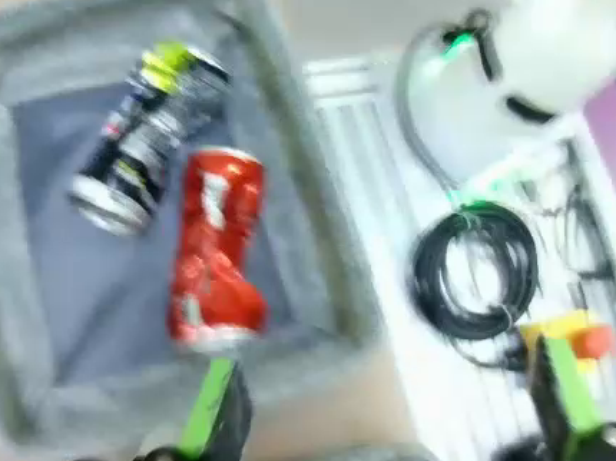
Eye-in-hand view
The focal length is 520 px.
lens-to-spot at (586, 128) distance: 60.3 cm
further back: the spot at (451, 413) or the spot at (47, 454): the spot at (451, 413)
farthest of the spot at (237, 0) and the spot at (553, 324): the spot at (553, 324)
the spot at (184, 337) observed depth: 28.6 cm
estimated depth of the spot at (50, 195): 32.4 cm
